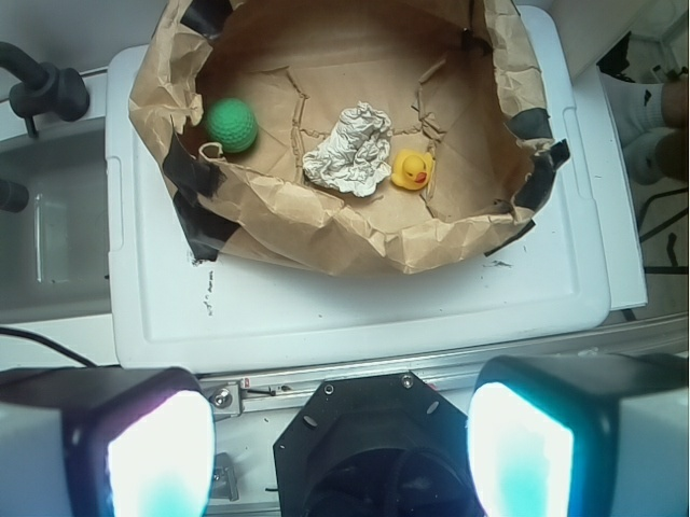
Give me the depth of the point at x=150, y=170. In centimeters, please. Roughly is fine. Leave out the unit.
31
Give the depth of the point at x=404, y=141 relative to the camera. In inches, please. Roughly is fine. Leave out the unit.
12
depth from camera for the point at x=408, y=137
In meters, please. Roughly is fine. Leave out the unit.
0.30
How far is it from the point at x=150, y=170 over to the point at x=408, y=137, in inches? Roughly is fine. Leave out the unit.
9
